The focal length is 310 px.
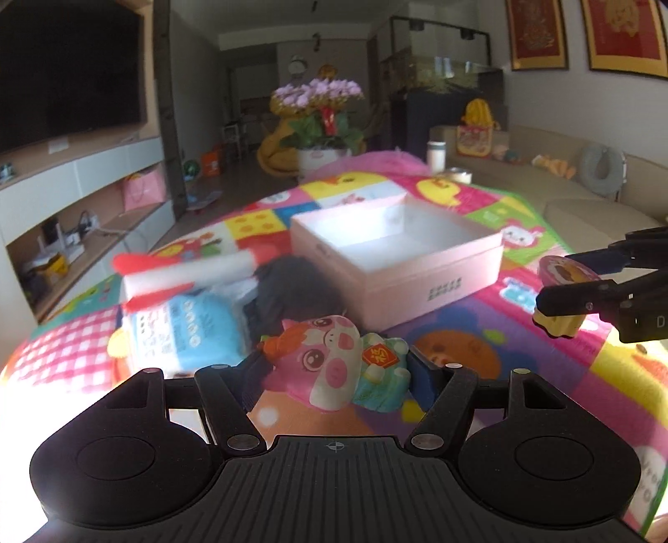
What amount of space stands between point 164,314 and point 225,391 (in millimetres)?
196

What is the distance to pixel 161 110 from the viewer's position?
207.7 centimetres

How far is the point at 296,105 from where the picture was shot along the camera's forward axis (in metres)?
1.208

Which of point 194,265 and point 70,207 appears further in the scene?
point 70,207

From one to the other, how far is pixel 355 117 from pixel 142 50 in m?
3.263

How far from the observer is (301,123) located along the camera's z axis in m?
1.301

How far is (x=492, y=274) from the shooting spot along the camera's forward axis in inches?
13.92

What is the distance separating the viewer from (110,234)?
1.510 metres

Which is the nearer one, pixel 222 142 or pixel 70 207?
pixel 70 207

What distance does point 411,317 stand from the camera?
1.015 feet

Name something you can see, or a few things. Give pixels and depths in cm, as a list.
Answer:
- colourful mat (492, 334): 28.4 cm
- pink pig toy (330, 363): 11.9 cm

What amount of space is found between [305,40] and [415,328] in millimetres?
6116

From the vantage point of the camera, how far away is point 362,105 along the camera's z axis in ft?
15.704

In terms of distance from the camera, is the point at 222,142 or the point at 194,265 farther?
the point at 222,142

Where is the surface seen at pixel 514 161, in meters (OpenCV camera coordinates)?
(1.159, -0.736, 1.671)

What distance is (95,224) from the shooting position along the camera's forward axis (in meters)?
1.563

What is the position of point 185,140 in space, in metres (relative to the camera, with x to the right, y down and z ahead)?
(-1.844, -1.682, 3.297)

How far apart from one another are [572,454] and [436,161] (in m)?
1.121
